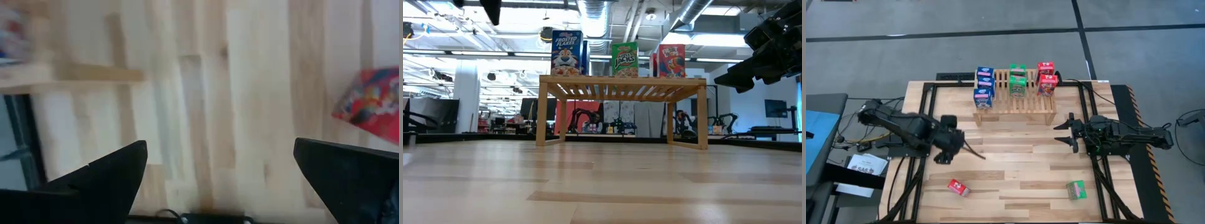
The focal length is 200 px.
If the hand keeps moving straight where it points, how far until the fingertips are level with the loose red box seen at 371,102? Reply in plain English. Projected onto the approach axis, the distance from the fingertips to the loose red box seen at 371,102 comes to 115 millimetres.
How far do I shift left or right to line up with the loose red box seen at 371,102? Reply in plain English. With respect to the gripper tips, the lateral displacement of the loose red box seen at 371,102 is 176 millimetres right.
